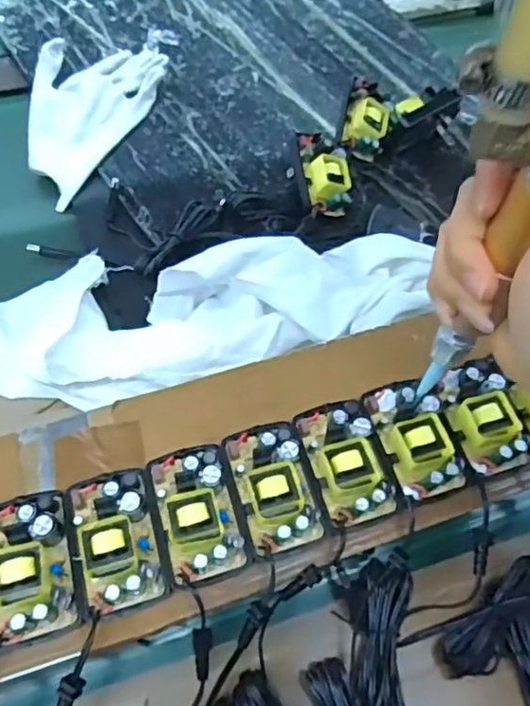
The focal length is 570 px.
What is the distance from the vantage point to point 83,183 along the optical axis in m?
0.47

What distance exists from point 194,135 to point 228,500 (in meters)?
0.34

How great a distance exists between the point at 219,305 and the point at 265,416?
105 millimetres

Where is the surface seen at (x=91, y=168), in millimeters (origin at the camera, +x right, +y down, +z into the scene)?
(-146, -155, 480)

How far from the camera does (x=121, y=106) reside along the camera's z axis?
50.3 cm

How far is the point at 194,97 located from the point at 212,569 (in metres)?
0.42

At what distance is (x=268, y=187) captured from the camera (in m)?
0.47

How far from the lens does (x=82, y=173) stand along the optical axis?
1.564ft

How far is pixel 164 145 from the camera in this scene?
19.39 inches

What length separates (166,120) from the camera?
0.51 metres

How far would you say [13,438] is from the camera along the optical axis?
0.33 m

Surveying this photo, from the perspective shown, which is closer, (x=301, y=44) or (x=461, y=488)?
(x=461, y=488)

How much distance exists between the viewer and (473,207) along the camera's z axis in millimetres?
216

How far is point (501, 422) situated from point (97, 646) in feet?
0.78

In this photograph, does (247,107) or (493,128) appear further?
(247,107)

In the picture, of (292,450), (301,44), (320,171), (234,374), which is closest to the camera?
(292,450)

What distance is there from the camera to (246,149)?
1.622 ft

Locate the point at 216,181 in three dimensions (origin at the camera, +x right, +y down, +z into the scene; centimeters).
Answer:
(-4.0, -14.3, 47.6)

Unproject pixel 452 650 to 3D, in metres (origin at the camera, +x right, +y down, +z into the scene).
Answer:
(0.104, 0.166, 0.317)

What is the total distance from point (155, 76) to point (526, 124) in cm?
42.8

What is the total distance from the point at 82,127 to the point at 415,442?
1.258 feet

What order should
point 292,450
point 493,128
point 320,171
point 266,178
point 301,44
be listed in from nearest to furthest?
point 493,128, point 292,450, point 320,171, point 266,178, point 301,44

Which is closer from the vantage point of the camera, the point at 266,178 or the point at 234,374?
the point at 234,374
